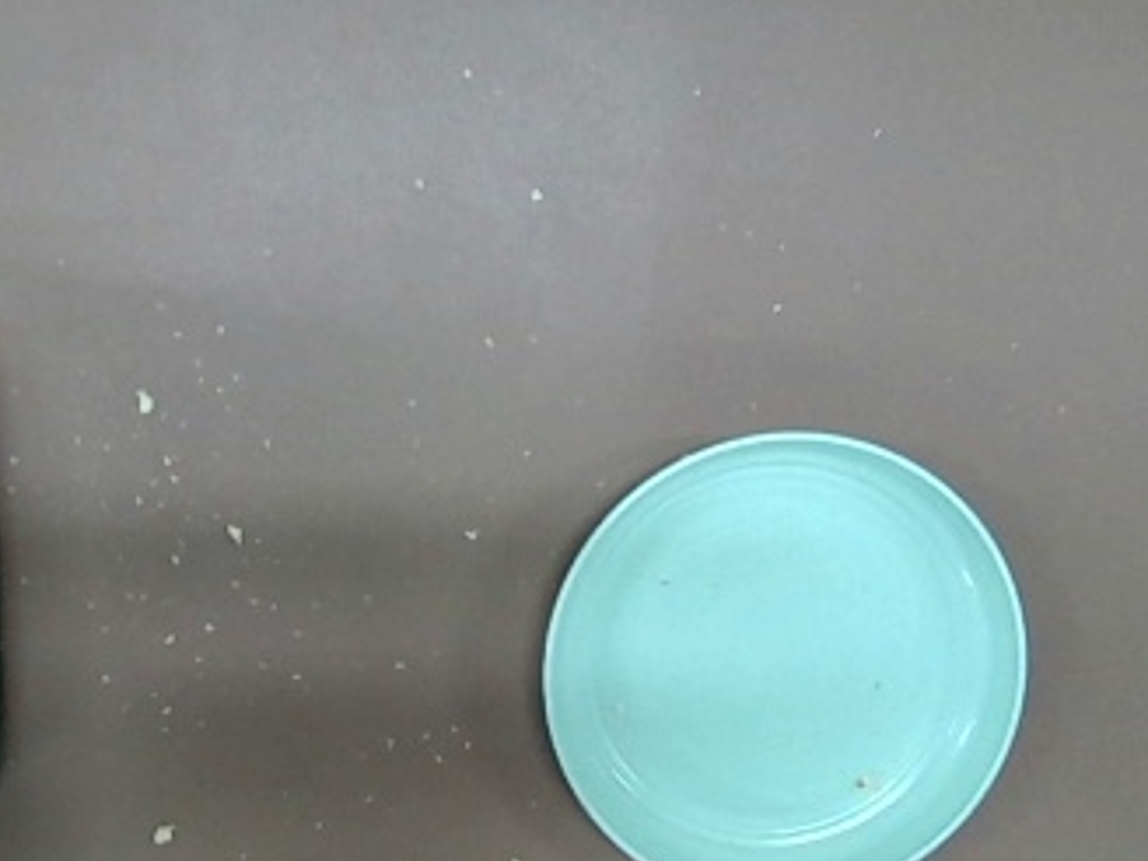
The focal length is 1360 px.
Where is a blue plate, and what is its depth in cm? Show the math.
Position in the image: (789, 635)
Edge pixels: (544, 670), (1023, 670)
Apparent size = 1023 − 544 = 479 px
Physical size ≈ 19.9 cm
Distance = focal length × physical size ÷ apparent size = 1360 × 19.9 ÷ 479 = 56.5 cm
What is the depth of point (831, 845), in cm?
57.5
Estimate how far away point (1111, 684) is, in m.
0.579
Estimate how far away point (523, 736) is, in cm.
57.7
